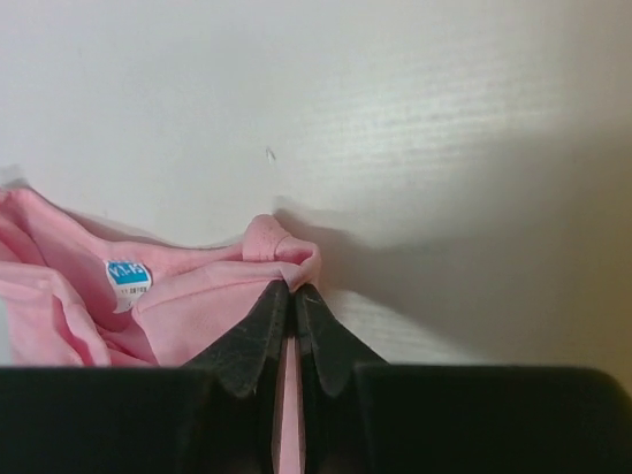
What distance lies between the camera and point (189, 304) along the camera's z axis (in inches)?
6.81

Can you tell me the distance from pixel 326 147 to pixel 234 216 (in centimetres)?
4.7

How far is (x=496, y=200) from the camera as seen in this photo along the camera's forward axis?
12.2cm

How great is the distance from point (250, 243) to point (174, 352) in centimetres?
6.5

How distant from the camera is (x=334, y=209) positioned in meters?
0.15

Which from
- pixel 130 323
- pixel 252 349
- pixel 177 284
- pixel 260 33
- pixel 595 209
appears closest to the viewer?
pixel 252 349

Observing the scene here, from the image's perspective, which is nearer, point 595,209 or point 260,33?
point 595,209

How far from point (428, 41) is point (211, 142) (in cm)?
8.3

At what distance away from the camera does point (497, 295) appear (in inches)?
5.03

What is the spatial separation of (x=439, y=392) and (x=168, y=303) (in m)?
0.16

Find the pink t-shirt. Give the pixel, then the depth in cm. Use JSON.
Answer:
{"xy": [165, 306], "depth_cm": 17.9}

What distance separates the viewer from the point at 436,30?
119 mm

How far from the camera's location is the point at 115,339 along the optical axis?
0.21 m

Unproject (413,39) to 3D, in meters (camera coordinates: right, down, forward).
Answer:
(0.026, -0.053, 0.122)

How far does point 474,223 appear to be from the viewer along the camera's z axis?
12.6 centimetres

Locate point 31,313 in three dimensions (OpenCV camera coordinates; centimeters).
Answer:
(-15.0, 4.0, 23.2)

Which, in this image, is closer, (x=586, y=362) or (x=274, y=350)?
(x=274, y=350)

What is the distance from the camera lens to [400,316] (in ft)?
0.47
